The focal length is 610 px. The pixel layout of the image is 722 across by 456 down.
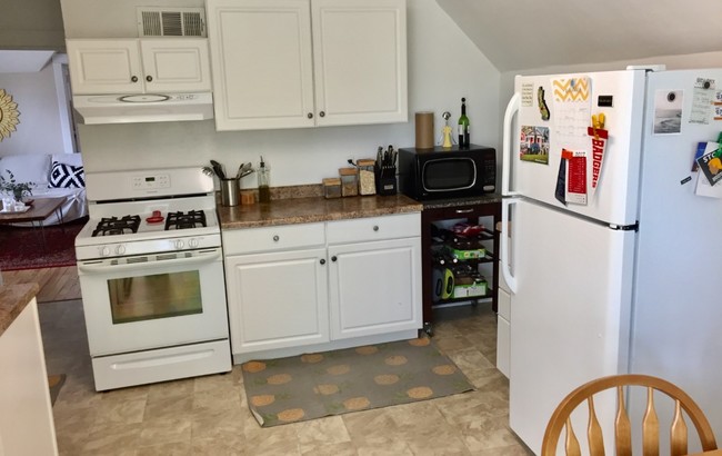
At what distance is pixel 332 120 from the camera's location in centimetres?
361

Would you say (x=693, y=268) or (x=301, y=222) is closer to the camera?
(x=693, y=268)

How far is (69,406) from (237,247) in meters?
1.17

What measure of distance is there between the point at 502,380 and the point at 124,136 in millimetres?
2606

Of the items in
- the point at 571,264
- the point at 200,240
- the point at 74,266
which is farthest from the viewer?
the point at 74,266

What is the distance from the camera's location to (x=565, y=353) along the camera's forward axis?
218 cm

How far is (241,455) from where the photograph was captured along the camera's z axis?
104 inches

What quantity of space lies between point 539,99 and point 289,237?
166cm

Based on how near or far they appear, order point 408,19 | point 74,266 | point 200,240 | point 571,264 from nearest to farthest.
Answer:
point 571,264
point 200,240
point 408,19
point 74,266

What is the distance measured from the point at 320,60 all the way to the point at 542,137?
171 cm

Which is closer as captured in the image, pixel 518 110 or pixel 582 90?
pixel 582 90

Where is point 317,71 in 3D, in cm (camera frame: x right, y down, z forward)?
(-26, -91, 352)

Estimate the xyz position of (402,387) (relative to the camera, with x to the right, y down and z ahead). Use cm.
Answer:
(22, 84, 319)

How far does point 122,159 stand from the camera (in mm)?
3674

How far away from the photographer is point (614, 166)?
184 centimetres

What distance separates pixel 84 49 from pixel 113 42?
0.15 metres

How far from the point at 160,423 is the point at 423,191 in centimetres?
195

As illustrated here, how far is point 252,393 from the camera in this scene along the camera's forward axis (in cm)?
317

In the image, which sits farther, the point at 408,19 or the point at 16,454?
the point at 408,19

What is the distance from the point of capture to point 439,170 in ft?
12.4

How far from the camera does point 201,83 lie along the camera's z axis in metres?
3.35

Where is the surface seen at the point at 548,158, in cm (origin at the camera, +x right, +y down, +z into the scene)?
(67, -25, 218)

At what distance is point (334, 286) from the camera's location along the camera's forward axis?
351cm
